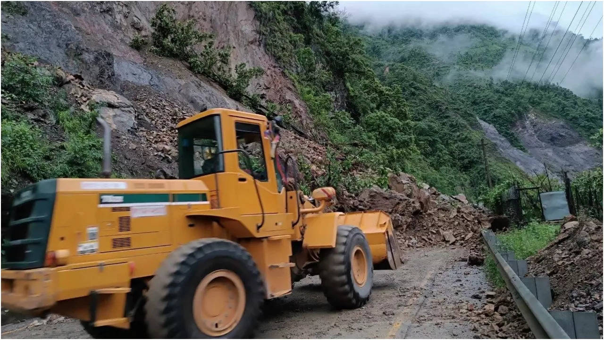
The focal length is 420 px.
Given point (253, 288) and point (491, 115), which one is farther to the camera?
point (491, 115)

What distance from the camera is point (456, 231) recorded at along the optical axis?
16.8m

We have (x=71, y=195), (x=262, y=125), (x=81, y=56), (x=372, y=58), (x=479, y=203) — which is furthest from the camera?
(x=372, y=58)

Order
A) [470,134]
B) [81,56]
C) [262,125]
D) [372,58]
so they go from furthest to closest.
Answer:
[372,58]
[470,134]
[81,56]
[262,125]

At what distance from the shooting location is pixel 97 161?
31.4 ft

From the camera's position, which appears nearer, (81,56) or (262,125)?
(262,125)

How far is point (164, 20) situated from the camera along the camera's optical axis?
1872 cm

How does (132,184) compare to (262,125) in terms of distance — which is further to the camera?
(262,125)

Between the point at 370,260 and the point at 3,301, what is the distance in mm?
5027

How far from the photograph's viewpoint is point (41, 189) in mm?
4004

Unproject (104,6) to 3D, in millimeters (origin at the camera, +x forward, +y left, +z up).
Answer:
(17719, 8370, 6914)

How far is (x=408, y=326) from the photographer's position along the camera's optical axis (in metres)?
5.25

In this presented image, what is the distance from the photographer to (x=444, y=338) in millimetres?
4664

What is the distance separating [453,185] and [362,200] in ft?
75.7

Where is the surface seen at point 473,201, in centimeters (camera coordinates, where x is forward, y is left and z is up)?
(3475, -1422, -264)

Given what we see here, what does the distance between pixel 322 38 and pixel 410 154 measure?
12475 mm

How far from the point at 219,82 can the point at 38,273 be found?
1690 cm

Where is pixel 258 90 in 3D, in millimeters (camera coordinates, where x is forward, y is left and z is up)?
(22125, 2280, 4173)

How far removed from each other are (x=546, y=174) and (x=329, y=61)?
1868 centimetres

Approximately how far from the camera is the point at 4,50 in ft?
40.7

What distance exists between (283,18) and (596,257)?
2610cm

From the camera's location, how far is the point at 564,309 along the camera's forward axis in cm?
516

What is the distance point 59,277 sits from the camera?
3727 mm
